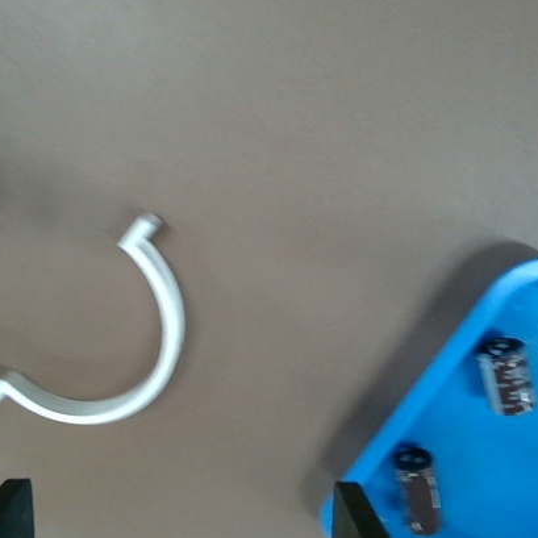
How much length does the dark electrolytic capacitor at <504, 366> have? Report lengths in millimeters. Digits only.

52

